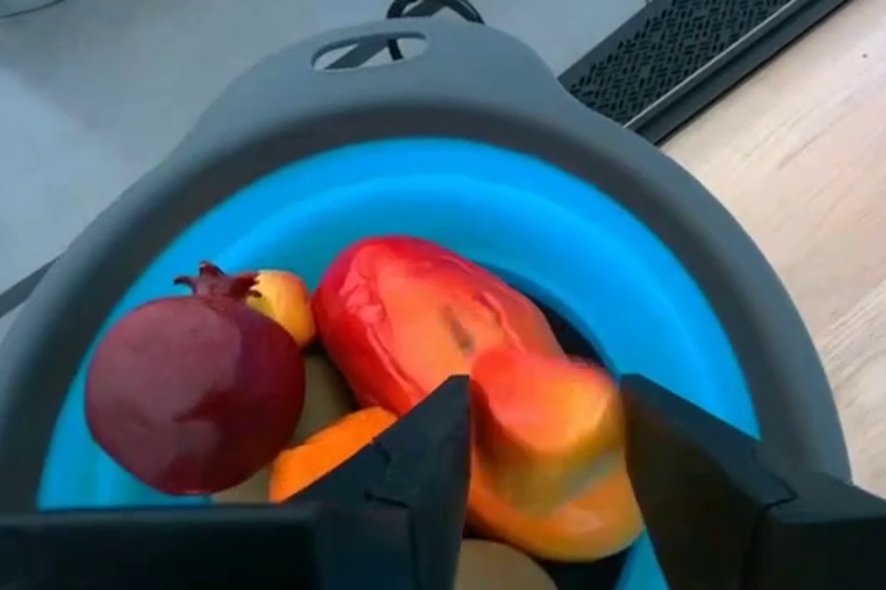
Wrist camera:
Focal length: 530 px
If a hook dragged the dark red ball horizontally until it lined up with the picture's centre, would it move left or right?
right

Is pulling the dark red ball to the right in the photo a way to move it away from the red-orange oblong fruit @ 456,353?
no

